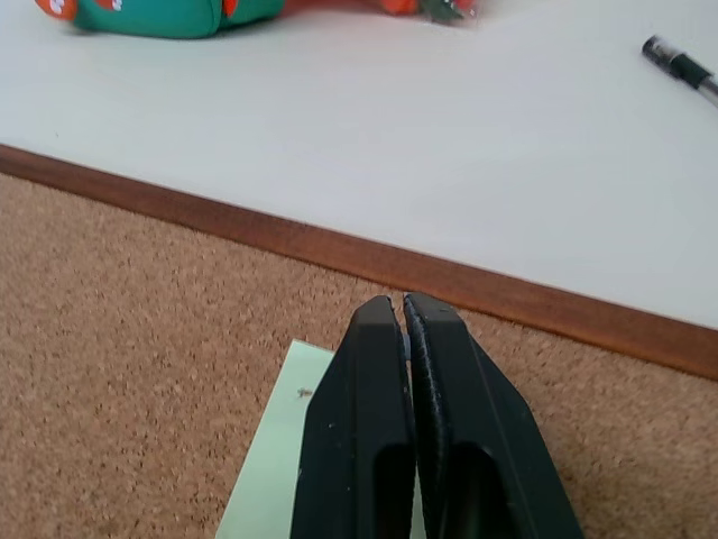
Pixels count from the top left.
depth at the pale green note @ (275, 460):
0.113 m
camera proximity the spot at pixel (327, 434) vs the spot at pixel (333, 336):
the spot at pixel (327, 434)
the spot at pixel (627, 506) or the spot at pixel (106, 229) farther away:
the spot at pixel (106, 229)
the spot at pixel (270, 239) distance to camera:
0.170 m
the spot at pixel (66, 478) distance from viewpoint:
0.113 m
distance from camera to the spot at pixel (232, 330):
0.143 m
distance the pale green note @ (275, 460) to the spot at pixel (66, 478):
0.055 m
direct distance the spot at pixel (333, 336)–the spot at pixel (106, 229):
0.113 m
